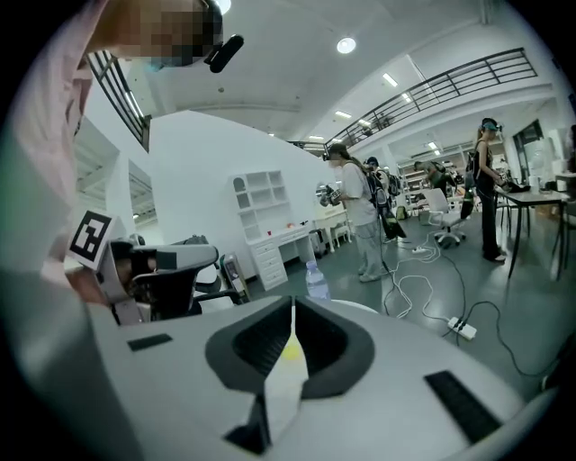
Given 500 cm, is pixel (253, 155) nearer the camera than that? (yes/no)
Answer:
Yes
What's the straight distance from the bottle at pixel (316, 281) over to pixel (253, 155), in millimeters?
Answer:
2641 mm
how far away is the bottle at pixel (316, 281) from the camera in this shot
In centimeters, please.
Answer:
42.4 cm
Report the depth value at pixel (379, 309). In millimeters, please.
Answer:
1045 mm
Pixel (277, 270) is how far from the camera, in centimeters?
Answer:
199.5 cm
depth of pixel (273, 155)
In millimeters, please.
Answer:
2565 mm
